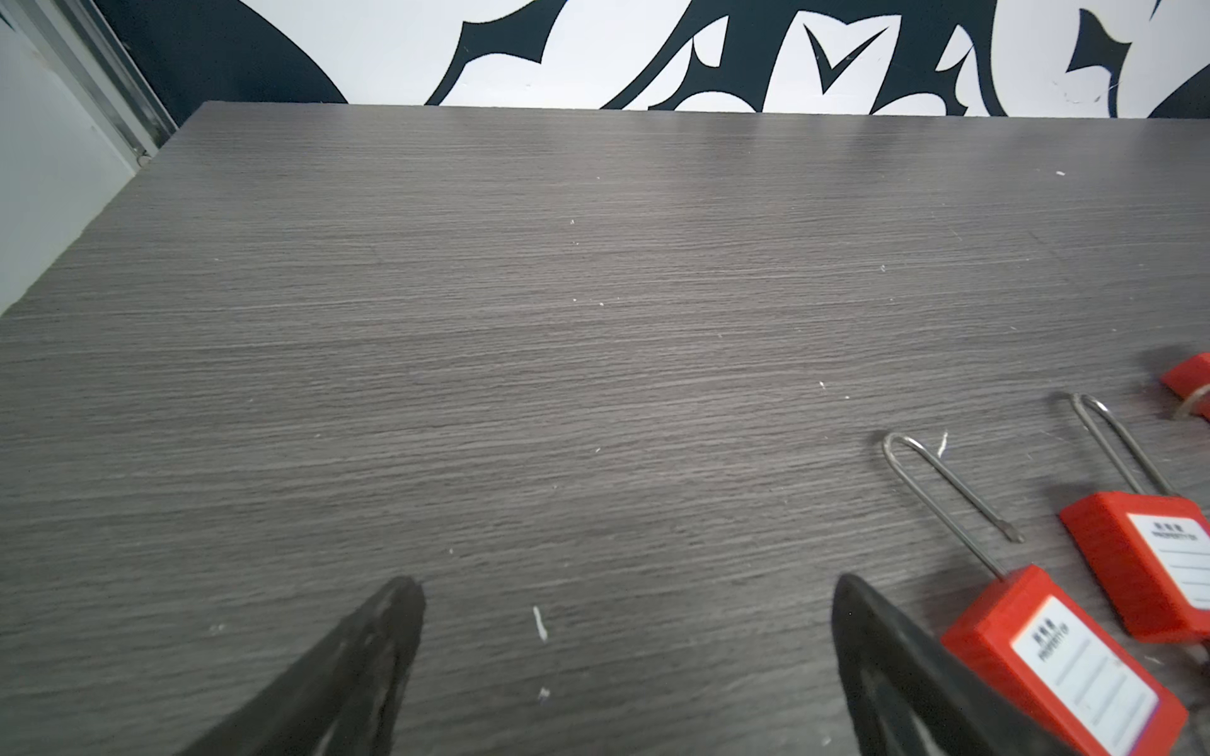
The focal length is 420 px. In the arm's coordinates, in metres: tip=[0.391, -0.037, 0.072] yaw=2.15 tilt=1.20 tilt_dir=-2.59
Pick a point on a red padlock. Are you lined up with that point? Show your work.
Red padlock: pixel (1027, 639)
Going straight down, the gripper lands at: (605, 657)
Error right in the picture ≈ 0.131 m
Error up in the picture ≈ 0.001 m
Picture right, in the arm's axes = (cos(yaw), sin(yaw)) = (cos(2.15), sin(2.15)) = (-0.547, 0.837)
Picture up, in the arm's axes = (-sin(yaw), cos(yaw)) = (-0.837, -0.547)
Move = error right * picture right + error up * picture up = 0.131 * (-0.547, 0.837) + 0.001 * (-0.837, -0.547) = (-0.072, 0.109) m
Target = tip + move = (0.391, -0.037) + (-0.072, 0.109) = (0.319, 0.072) m
Distance to move = sqrt((-0.072)^2 + 0.109^2) = 0.131 m
Lined up (within 0.02 m)? 0.131 >= 0.02, so no
